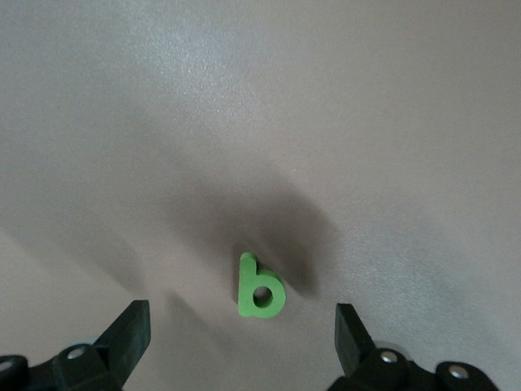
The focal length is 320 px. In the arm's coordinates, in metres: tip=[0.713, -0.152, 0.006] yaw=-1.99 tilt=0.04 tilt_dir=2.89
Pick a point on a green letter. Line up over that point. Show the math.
Green letter: pixel (252, 278)
Where the gripper would land: (243, 317)
Offset right in the image ≈ 0.005 m
Offset up in the image ≈ 0.022 m
Image right, in the arm's axes = (cos(yaw), sin(yaw)) = (cos(-1.99), sin(-1.99)) = (-0.407, -0.913)
Image up, in the arm's axes = (-sin(yaw), cos(yaw)) = (0.913, -0.407)
Move = offset right * image right + offset up * image up = 0.005 * (-0.407, -0.913) + 0.022 * (0.913, -0.407) = (0.018, -0.014) m
Target = tip + move = (0.713, -0.152) + (0.018, -0.014) = (0.731, -0.166) m
Distance to move = sqrt(0.018^2 + (-0.014)^2) = 0.023 m
Lined up already (within 0.02 m)? 0.023 >= 0.02, so no
